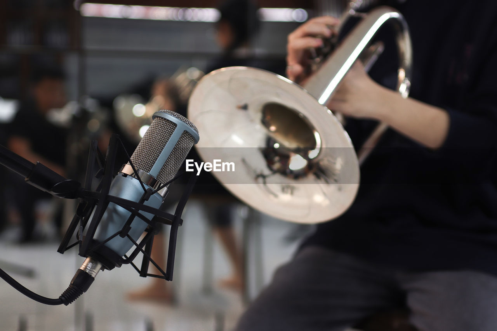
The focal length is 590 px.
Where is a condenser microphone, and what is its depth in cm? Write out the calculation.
Location: (129, 187)
Edges: (67, 304), (182, 117)
Apparent span = √((182 - 67)² + (304 - 117)²) = 220 px
Real span ≈ 22.0 cm
Depth = focal length × real span / apparent span = 590 × 22.0 / 220 = 59.0 cm
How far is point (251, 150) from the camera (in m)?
0.866
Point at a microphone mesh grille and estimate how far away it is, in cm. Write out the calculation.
Location: (159, 144)
Edges: (147, 172), (183, 116)
Apparent span = √((183 - 147)² + (172 - 116)²) = 67 px
Real span ≈ 6.8 cm
Depth = focal length × real span / apparent span = 590 × 6.8 / 67 = 59.9 cm
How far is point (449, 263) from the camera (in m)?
0.897
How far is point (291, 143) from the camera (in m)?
0.869
